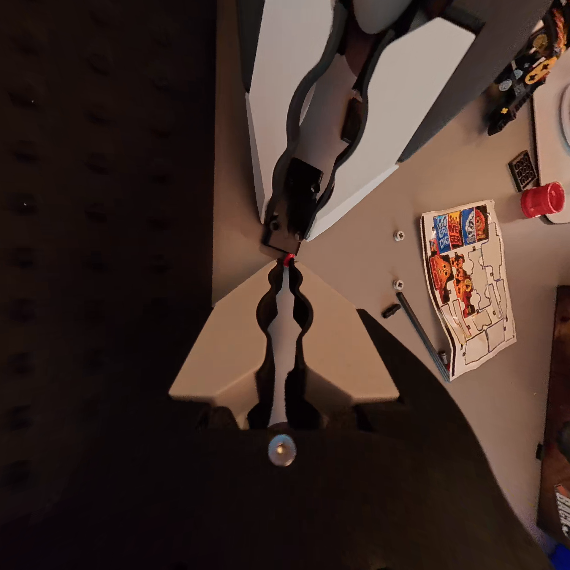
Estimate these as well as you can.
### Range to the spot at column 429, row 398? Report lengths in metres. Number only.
0.064

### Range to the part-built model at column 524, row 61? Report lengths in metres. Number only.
0.198

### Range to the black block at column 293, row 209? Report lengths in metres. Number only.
0.149

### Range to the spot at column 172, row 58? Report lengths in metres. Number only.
0.115

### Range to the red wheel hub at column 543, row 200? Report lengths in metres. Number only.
0.231

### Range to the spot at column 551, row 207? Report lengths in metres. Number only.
0.229

